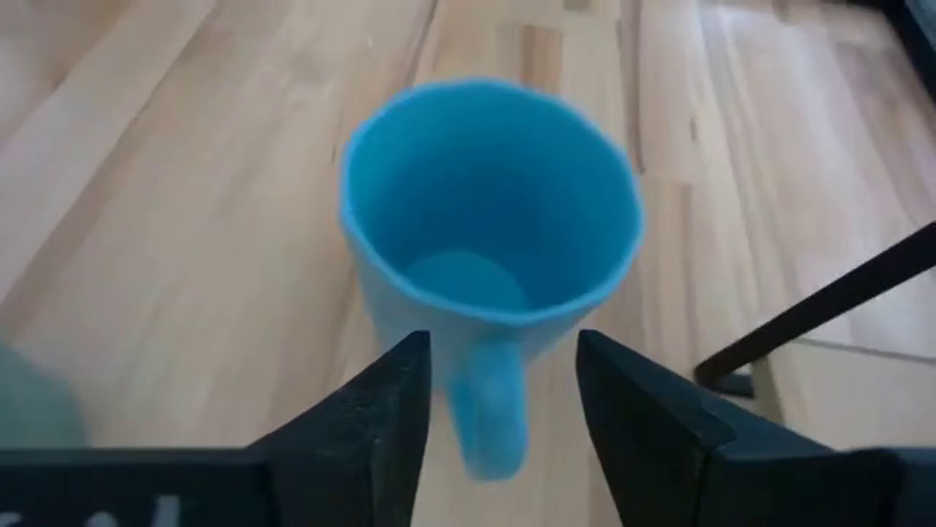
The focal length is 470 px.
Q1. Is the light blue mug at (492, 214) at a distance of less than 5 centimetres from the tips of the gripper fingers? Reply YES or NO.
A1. NO.

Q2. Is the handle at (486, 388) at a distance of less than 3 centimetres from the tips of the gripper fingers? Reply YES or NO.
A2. YES.

